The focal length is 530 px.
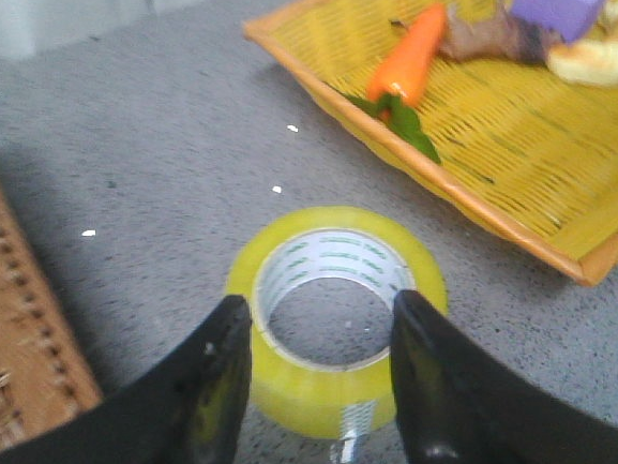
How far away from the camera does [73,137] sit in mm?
399

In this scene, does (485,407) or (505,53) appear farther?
(505,53)

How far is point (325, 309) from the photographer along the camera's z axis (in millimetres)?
316

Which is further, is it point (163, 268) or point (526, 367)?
point (163, 268)

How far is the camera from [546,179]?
1.199 ft

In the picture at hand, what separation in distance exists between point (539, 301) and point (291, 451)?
0.548ft

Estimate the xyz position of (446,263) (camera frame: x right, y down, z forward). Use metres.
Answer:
(0.087, 0.020, 0.333)

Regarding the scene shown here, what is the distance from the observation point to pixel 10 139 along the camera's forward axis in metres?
0.398

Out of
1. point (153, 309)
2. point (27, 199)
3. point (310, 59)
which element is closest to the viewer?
point (153, 309)

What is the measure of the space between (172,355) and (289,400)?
0.162 meters

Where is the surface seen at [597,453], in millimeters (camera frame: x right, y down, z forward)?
(30, 23, 56)

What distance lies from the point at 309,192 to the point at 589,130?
21.9cm

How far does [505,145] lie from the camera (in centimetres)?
38.6

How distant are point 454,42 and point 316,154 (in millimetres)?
158

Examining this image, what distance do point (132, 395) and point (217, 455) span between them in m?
0.019

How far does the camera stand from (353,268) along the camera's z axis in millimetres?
315

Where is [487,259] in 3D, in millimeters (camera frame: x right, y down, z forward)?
(113, 17, 334)

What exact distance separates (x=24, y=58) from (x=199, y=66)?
0.151 metres

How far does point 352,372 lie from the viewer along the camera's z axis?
0.242 metres

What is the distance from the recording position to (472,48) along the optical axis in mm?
430

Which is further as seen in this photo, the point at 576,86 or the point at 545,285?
the point at 576,86

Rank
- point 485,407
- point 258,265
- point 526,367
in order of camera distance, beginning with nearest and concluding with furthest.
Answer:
point 485,407
point 258,265
point 526,367

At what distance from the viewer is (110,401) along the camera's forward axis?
72 mm
